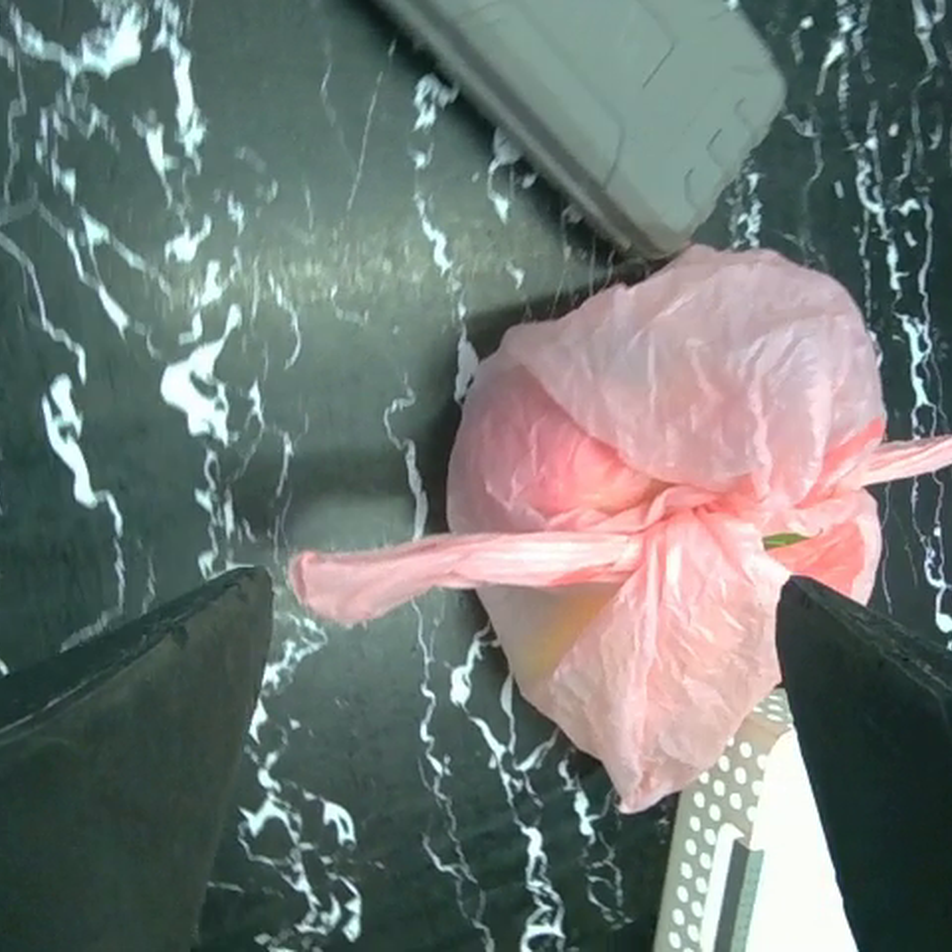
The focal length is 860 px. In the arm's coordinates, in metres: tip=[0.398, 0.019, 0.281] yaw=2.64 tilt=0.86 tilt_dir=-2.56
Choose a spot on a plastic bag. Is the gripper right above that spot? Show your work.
Plastic bag: at (673, 425)
Going straight down, the gripper lands at: (243, 447)
Gap right in the picture ≈ 0.147 m
Gap up in the picture ≈ 0.013 m
Picture right, in the arm's axes = (cos(yaw), sin(yaw)) = (cos(2.64), sin(2.64)) = (-0.877, 0.481)
Picture up, in the arm's axes = (-sin(yaw), cos(yaw)) = (-0.481, -0.877)
Move = gap right · picture right + gap up · picture up = 0.147 · (-0.877, 0.481) + 0.013 · (-0.481, -0.877) = (-0.135, 0.059) m
Target = tip + move = (0.398, 0.019) + (-0.135, 0.059) = (0.263, 0.078) m
Distance to move = √((-0.135)² + 0.059²) = 0.147 m
Lined up (within 0.02 m)? 0.147 ≥ 0.02, so no
